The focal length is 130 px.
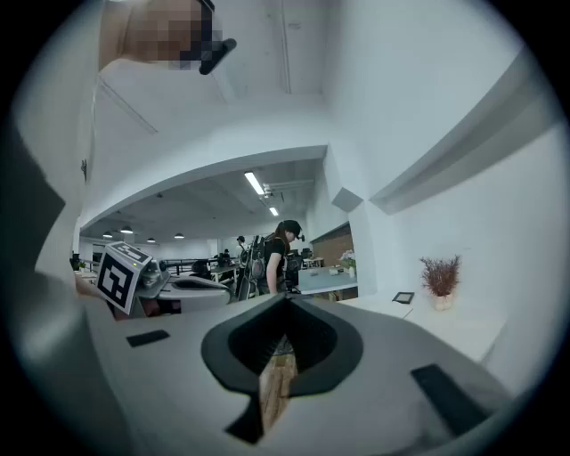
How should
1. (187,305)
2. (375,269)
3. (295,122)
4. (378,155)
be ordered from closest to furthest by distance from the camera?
(187,305), (378,155), (375,269), (295,122)

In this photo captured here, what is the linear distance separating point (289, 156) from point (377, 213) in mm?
1003

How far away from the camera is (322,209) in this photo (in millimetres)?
2717

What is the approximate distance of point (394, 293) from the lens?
725 mm

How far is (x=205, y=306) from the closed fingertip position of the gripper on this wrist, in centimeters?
12.4

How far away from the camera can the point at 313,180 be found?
318.7 cm

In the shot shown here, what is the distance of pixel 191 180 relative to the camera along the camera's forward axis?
143.3 centimetres

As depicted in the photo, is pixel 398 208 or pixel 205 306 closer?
pixel 205 306

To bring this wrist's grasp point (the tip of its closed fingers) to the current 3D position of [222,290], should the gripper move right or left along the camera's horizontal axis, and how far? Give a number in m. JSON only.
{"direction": "left", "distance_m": 0.091}

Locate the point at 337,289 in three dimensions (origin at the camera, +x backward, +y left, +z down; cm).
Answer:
(-129.4, -53.6, 66.2)

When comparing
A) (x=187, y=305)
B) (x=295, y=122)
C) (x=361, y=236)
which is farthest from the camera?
(x=295, y=122)

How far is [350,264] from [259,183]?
105.68 inches

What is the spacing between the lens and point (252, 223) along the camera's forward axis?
450.7cm

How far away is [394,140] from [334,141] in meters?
0.667

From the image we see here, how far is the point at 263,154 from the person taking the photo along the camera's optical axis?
124.5 cm

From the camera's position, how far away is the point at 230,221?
443.7 cm

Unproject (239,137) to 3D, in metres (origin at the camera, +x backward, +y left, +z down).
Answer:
(-1.268, 0.526, -0.974)

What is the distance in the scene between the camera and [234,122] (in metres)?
1.313

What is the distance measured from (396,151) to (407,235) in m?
0.546

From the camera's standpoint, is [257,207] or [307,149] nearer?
[307,149]

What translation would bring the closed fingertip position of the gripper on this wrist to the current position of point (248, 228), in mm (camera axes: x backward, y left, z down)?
(-4375, 1299, 15)

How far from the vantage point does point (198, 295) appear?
0.483 feet

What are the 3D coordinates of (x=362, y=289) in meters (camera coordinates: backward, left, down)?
(-1.113, -0.713, 0.605)

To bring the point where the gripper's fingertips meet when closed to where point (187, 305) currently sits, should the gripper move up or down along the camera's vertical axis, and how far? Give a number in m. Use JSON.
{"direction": "down", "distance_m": 0.048}

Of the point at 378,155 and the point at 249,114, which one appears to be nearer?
the point at 378,155

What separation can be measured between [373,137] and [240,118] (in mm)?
1488

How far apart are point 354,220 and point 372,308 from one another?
811 mm
